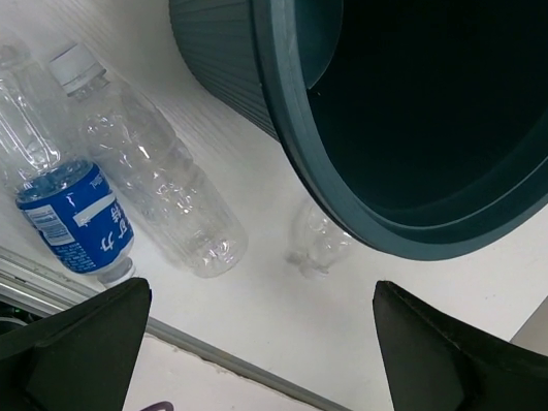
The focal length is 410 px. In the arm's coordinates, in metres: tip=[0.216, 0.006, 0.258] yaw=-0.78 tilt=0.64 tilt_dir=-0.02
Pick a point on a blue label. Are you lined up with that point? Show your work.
Blue label: at (81, 222)
Spot straight below the gripper: (144, 163)
Offset right in the image ~ -0.052 m
Offset up in the image ~ -0.036 m
Image right, in the arm's axes = (cos(yaw), sin(yaw)) = (cos(-0.78), sin(-0.78)) = (0.711, -0.703)
Image up, in the arm's axes = (-sin(yaw), cos(yaw)) = (0.703, 0.711)
Move = offset right * image right + offset up * image up = -0.052 * (0.711, -0.703) + (-0.036) * (0.703, 0.711) = (-0.062, 0.011) m
Target = tip + move = (0.216, 0.006) + (-0.062, 0.011) = (0.154, 0.017) m
Distance to move = sqrt((-0.062)**2 + 0.011**2) = 0.063 m
Lined up (within 0.02 m)? 0.063 >= 0.02, so no
